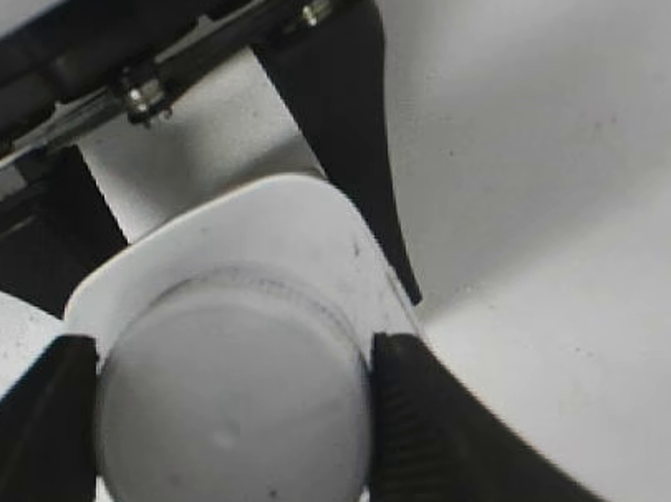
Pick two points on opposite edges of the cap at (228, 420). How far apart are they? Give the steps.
Actual size ≈ 3.5 cm
Opposite edges: (96, 420), (370, 420)
Size in pixels = 370 - 96 = 274 px
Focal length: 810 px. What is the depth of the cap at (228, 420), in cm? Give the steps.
Depth = focal length × actual size / size in pixels = 810 × 3.5 / 274 = 10.3 cm
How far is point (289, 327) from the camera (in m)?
0.10
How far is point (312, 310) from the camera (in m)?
0.11
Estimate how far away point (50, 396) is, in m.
0.10
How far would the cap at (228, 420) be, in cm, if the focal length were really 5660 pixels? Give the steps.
Depth = focal length × actual size / size in pixels = 5660 × 3.5 / 274 = 72.3 cm
